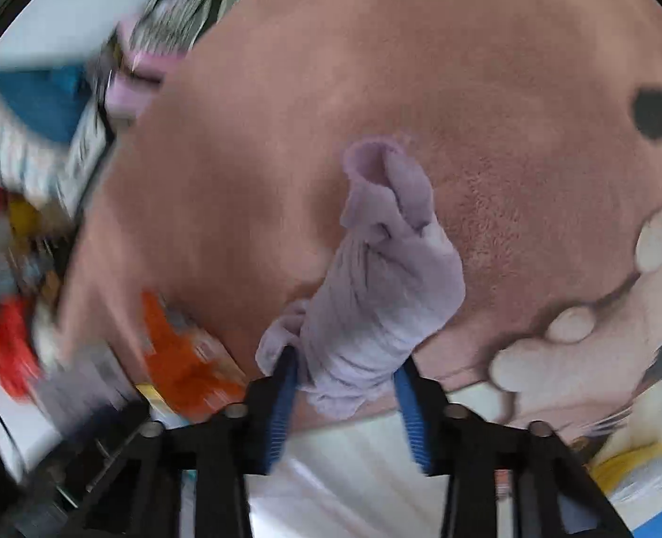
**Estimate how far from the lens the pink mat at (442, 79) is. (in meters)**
0.090 metres.

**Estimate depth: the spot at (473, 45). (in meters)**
0.080 metres.

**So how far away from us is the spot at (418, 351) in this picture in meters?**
0.122 metres.

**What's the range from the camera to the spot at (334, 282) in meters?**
0.104 metres.

